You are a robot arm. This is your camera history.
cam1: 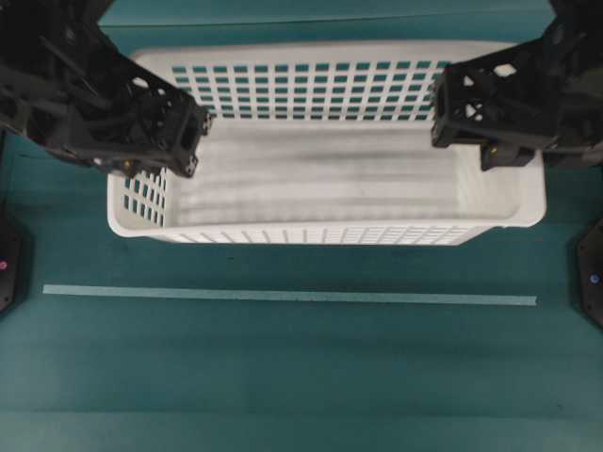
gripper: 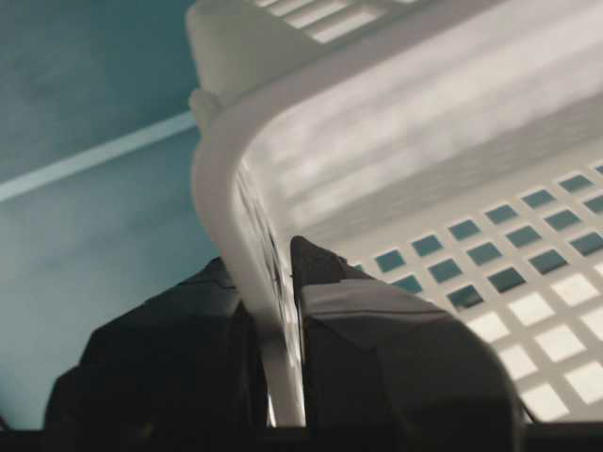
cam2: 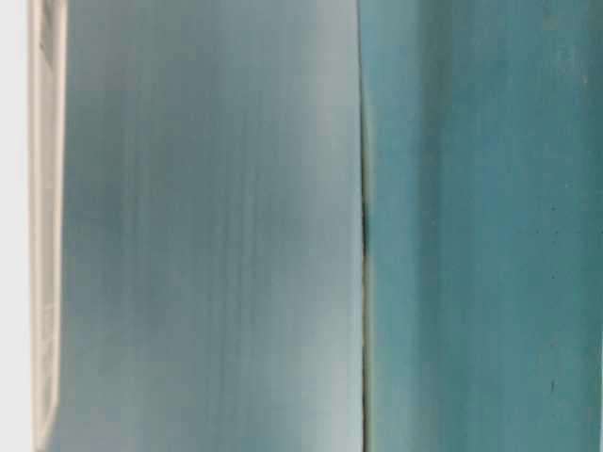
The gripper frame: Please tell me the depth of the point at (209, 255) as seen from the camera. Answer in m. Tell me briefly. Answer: The camera sees the point at (209, 255) at a depth of 0.533 m.
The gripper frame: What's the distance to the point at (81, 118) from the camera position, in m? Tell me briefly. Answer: From the lens, the point at (81, 118) is about 0.461 m away.
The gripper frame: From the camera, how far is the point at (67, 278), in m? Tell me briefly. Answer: The point at (67, 278) sits 0.521 m from the camera.
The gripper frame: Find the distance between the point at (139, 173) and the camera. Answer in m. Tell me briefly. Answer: In camera coordinates, the point at (139, 173) has a depth of 0.491 m.
